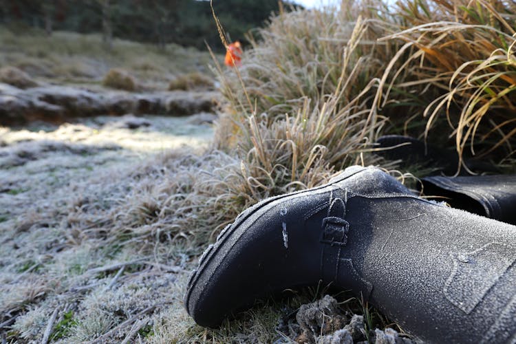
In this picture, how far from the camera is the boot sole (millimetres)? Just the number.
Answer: 424
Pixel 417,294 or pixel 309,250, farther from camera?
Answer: pixel 309,250
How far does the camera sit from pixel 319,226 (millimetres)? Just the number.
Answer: 426
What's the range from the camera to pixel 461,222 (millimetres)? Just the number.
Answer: 396
